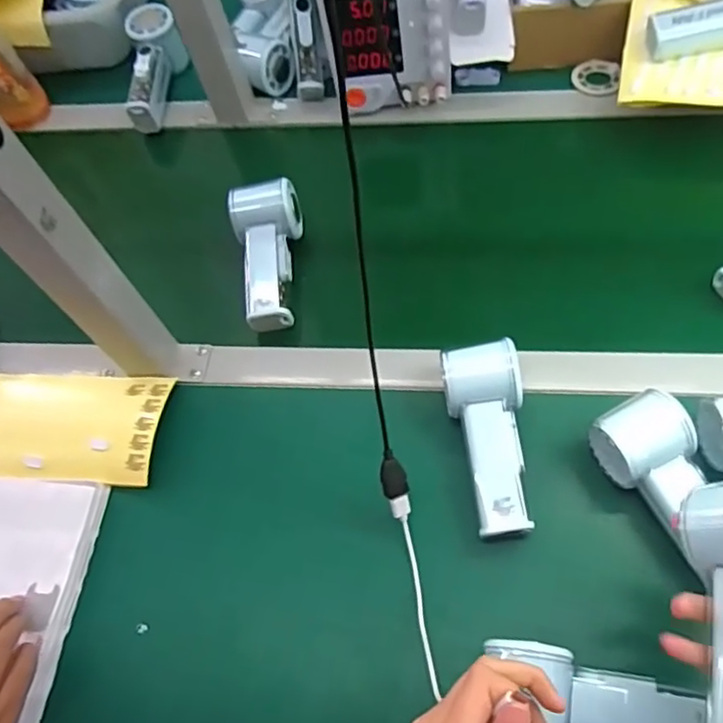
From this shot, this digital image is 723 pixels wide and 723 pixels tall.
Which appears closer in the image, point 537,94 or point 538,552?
point 538,552

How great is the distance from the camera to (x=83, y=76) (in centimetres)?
84.4

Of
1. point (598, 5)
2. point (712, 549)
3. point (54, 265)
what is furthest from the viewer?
point (598, 5)

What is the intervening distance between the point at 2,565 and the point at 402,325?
1.834 ft

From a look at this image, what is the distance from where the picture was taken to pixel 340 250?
0.846 metres

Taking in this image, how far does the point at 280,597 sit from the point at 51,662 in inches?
6.72

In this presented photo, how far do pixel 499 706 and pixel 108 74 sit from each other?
87.3 centimetres

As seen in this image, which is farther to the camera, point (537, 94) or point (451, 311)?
point (451, 311)

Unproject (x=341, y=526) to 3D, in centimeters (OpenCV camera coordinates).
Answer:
(-1.6, 14.8, 53.8)

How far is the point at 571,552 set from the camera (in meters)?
0.446

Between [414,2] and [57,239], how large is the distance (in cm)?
40.8

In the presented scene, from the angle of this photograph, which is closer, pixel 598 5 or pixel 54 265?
pixel 54 265

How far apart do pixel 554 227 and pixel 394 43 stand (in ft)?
1.083

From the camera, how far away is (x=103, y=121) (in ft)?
2.888

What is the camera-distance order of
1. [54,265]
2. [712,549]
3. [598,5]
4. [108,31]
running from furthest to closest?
1. [108,31]
2. [598,5]
3. [54,265]
4. [712,549]

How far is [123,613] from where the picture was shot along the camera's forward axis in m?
0.491

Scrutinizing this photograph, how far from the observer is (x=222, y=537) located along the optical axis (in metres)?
0.532

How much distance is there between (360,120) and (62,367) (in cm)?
43.2

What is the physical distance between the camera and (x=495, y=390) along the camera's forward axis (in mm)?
462

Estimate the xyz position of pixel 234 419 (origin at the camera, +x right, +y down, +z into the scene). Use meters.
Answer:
(-0.109, 0.053, 0.548)

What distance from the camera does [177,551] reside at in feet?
1.700

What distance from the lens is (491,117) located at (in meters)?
0.721

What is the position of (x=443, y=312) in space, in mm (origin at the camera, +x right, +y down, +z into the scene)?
(123, -69, 892)
